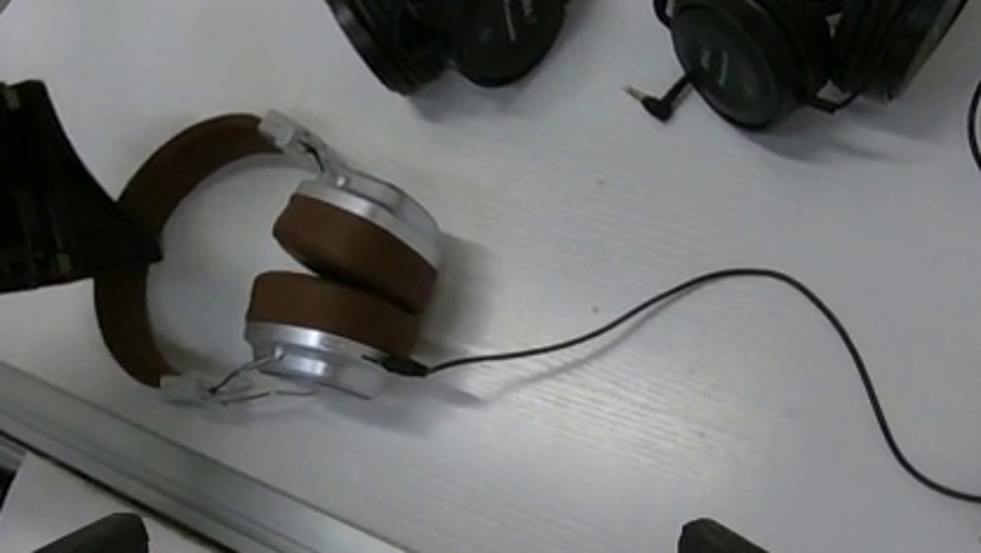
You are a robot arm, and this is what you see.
Query: With pixel x growing to the right, is the brown headband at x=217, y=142's x-coordinate larger or smaller than the gripper's in the camera image?
A: smaller B: larger
Result: A
Query: To push the ear cup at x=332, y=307 out of the shot without it ever being centred, should the camera turn right or left?
A: right B: left
Result: A
Query: Swiping the ear cup toward the gripper: right or left, from the camera's view?
A: right B: left
Result: A
Query: Is the brown headband in the direction the gripper goes when it moves right in the camera image?
A: no B: yes
Result: A
